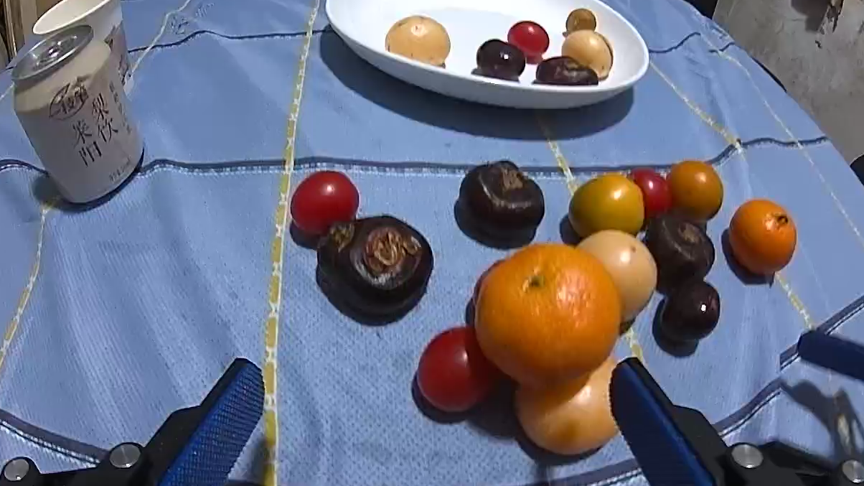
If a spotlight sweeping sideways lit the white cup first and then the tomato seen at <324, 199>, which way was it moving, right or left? Right.
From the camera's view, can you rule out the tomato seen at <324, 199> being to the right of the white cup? No.
